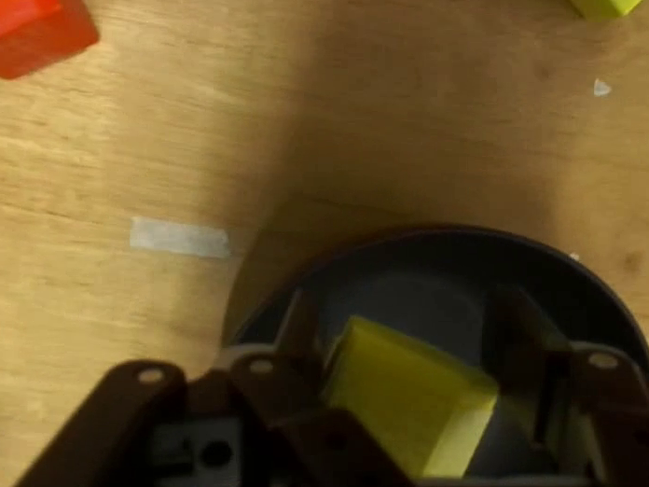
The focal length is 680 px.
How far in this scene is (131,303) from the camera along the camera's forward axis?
0.953 ft

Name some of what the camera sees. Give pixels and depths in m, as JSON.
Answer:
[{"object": "black bowl", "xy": [568, 284], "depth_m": 0.248}, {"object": "yellow block", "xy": [410, 400], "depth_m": 0.153}, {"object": "small white strip", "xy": [181, 239], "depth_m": 0.286}]

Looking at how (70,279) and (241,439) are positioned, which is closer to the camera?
(241,439)

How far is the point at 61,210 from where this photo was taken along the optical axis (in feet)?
0.910

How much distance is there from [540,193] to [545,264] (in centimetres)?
6.4

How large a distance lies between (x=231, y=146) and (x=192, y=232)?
0.040 m

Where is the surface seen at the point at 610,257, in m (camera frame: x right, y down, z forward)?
(0.126, 0.006, 0.308)

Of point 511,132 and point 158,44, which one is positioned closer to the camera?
point 158,44

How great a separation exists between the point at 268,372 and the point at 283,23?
0.184 m

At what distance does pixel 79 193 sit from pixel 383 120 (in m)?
0.128

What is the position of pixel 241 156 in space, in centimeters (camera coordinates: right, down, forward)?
(-3.4, -3.5, 28.0)

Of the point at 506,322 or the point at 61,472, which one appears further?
the point at 506,322

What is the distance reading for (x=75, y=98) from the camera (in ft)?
0.877

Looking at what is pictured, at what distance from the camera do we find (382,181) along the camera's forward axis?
0.948 ft

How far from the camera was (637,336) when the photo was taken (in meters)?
0.242

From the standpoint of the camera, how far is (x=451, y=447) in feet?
0.495

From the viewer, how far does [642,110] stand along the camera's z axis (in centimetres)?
29.4

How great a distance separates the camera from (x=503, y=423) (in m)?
0.314
